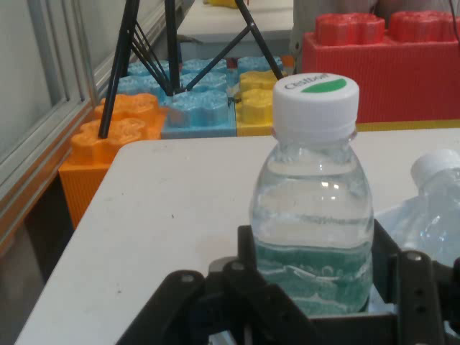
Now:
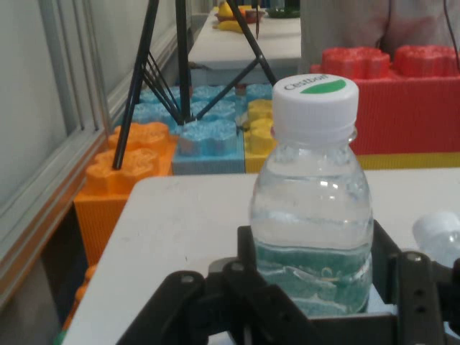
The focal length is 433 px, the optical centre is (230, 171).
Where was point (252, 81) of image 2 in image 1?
[244, 54]
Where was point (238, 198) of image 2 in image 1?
[228, 160]
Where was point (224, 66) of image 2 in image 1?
[215, 39]
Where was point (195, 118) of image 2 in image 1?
[185, 89]
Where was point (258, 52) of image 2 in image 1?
[249, 20]
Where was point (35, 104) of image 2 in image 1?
[17, 71]
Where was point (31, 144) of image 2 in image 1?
[14, 112]
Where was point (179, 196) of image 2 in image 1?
[166, 158]
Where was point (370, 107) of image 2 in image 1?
[365, 73]
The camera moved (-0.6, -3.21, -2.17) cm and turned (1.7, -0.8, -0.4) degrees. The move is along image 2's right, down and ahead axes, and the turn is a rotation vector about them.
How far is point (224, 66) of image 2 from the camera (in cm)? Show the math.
Same point in image 1: (215, 39)
Lens distortion: small
Without the rotation = (215, 39) rotated by (-1.7, 0.8, 0.4) degrees = (222, 53)
Disparity in y = 53 - 66 = -13 px
Pixels from centre = 53 - 171 = -118 px
Depth = (focal length * move down - pixels from centre * move ahead) / disparity = (433 * (-3.21) - (-118) * (-2.17)) / (-13) = (-1389.93 - 256.06) / (-13) = -1645.99 / (-13) = 126.6 cm
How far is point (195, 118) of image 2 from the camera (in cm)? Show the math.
Same point in image 1: (185, 89)
Lens distortion: small
Without the rotation = (185, 89) rotated by (-1.7, 0.8, 0.4) degrees = (192, 102)
Disparity in y = 102 - 118 = -16 px
Pixels from centre = 102 - 171 = -69 px
Depth = (focal length * move down - pixels from centre * move ahead) / disparity = (433 * (-3.21) - (-69) * (-2.17)) / (-16) = (-1389.93 - 149.73) / (-16) = -1539.66 / (-16) = 96.2 cm
